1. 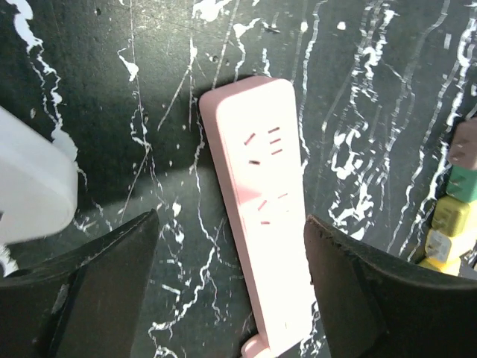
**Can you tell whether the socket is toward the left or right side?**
right

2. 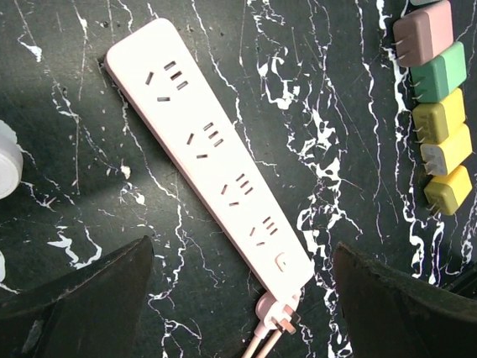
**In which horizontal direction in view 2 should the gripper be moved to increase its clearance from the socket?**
right

